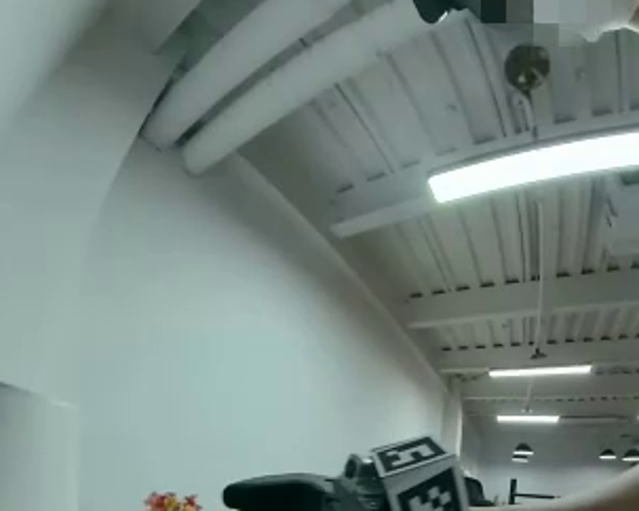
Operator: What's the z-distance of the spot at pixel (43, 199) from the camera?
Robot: About 0.77 metres from the camera.
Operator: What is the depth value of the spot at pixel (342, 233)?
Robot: The spot at pixel (342, 233) sits about 2.48 metres away.
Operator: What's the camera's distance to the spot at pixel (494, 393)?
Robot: Roughly 4.30 metres.
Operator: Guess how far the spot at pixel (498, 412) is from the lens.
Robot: Looks like 4.29 metres.
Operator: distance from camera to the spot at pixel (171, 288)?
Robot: The spot at pixel (171, 288) sits about 1.29 metres away.
